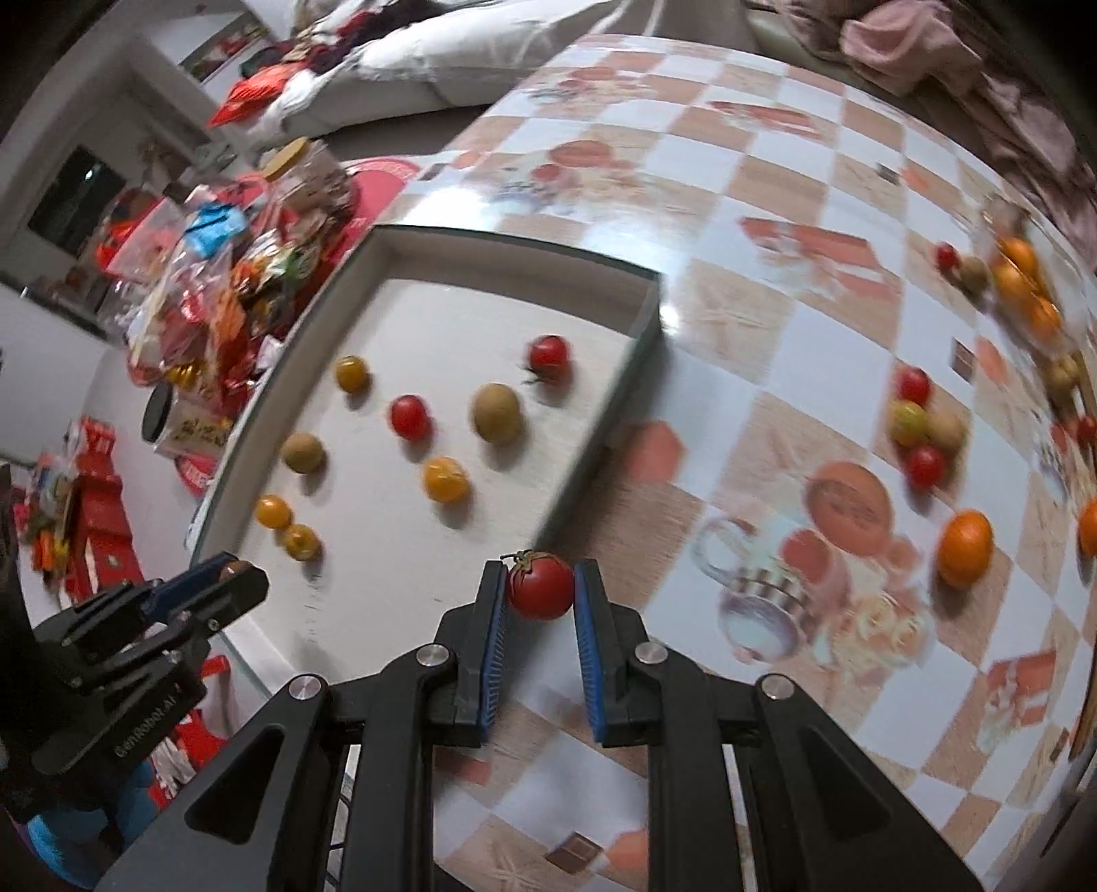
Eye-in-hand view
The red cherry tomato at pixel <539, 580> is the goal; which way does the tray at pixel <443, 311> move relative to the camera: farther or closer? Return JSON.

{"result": "closer"}

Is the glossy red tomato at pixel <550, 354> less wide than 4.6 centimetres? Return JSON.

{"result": true}

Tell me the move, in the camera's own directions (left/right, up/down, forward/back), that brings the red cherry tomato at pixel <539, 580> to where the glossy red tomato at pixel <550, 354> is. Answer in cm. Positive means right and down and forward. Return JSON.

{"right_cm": 0.5, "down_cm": -8.6, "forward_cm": 7.8}

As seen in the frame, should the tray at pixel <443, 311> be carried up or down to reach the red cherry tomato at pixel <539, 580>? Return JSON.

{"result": "down"}

